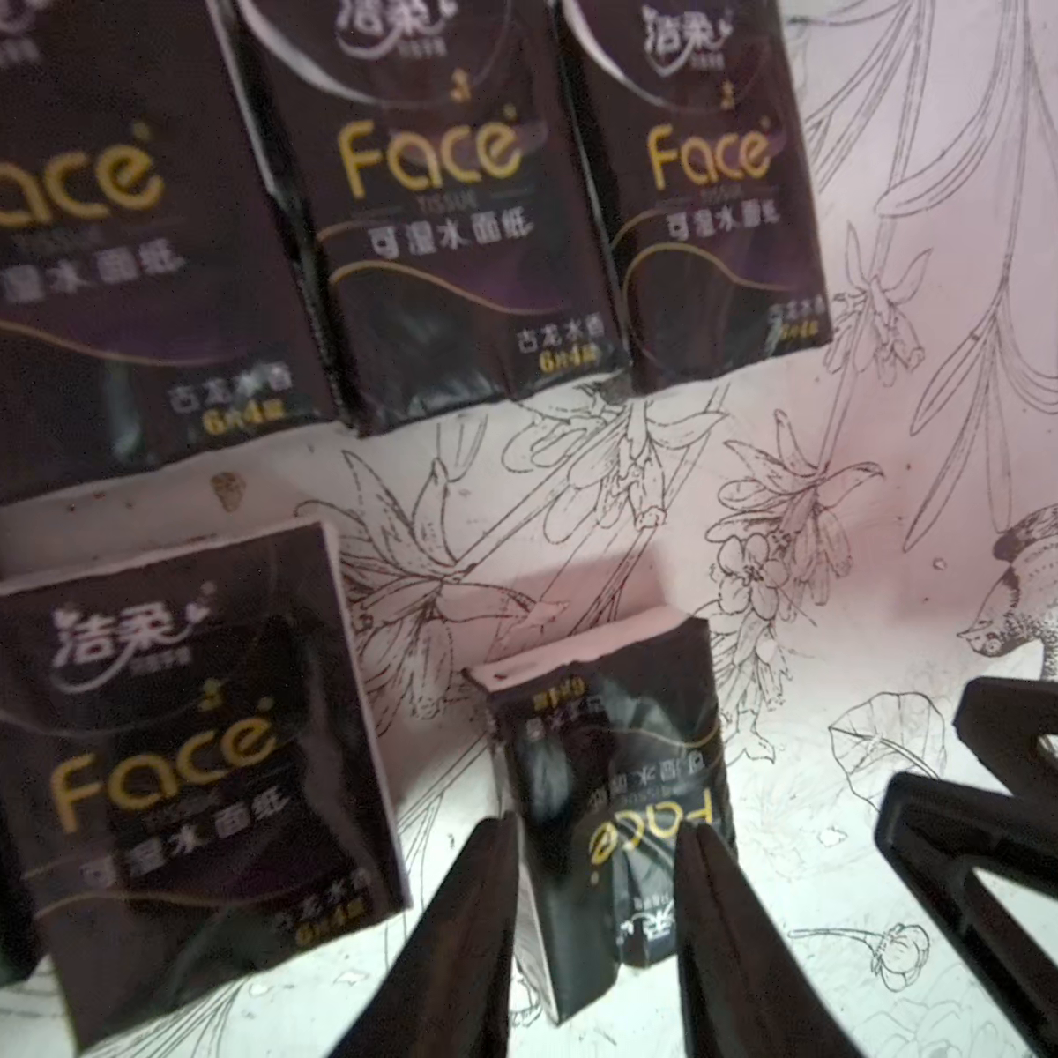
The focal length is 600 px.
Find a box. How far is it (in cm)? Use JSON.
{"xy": [37, 130], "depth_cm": 7.1}
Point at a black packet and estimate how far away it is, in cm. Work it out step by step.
Position in the image: (160, 692)
Opposite edges: (127, 562), (267, 967)
Apparent size = √((267 − 127)² + (967 − 562)²) = 429 px
True size ≈ 6.0 cm
Depth = focal length × true size ÷ apparent size = 600 × 6.0 ÷ 429 = 8.4 cm
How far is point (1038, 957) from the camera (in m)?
0.085
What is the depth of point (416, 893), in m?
0.119
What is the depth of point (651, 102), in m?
0.097
